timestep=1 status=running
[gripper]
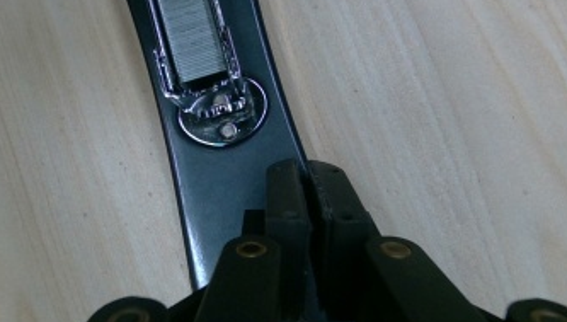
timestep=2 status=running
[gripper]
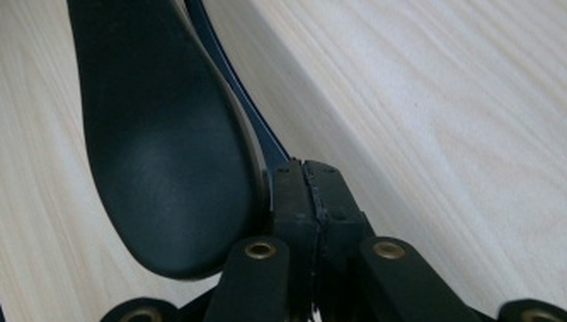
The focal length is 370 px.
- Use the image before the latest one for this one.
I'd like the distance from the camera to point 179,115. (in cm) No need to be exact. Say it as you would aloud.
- Thirteen centimetres
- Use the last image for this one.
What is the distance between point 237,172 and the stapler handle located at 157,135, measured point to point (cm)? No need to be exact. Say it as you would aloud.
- Two centimetres
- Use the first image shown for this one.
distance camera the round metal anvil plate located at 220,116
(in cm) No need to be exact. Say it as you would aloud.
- Thirteen centimetres
